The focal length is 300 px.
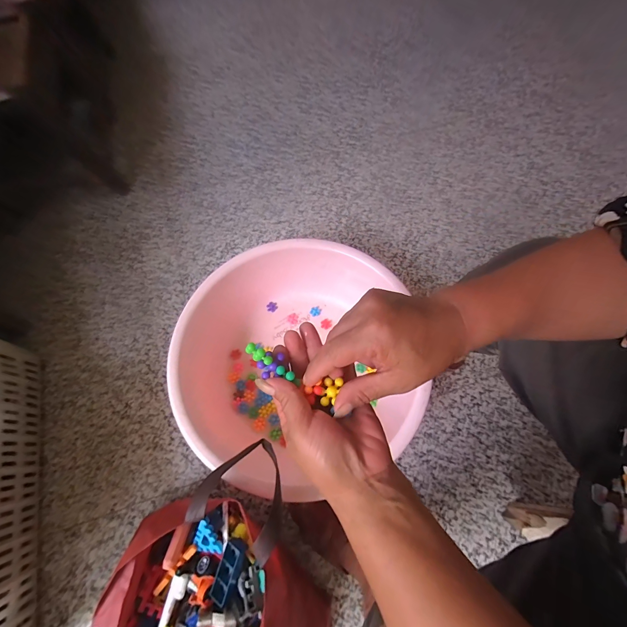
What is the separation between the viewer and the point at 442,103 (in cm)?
107.1

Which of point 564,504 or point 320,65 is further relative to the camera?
point 320,65

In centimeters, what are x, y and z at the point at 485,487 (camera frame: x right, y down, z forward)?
(36.9, 37.1, 63.4)

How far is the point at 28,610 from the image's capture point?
1.809 feet

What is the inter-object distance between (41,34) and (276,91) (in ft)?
2.30

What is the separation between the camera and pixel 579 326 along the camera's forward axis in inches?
10.10

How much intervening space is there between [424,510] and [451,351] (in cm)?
11.6

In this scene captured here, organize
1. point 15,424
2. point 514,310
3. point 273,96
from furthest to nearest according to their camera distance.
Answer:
point 273,96, point 15,424, point 514,310

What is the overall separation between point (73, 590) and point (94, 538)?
8.6 cm

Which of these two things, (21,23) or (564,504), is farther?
(21,23)

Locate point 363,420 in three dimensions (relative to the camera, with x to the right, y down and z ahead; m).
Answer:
(0.040, 0.086, 0.239)

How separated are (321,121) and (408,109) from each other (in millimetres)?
318

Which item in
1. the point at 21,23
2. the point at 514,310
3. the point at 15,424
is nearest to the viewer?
the point at 514,310

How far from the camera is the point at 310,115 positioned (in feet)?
3.55

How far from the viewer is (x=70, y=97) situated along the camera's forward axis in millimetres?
906

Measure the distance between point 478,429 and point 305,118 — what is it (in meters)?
1.13

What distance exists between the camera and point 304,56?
49.44 inches

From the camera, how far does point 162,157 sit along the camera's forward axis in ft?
3.32

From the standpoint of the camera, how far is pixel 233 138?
1040mm

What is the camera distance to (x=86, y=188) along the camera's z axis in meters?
0.91

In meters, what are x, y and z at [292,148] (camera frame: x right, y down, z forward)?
(-0.072, -0.564, 1.007)

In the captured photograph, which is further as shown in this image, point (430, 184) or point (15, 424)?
point (430, 184)

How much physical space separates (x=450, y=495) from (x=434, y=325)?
1.932ft
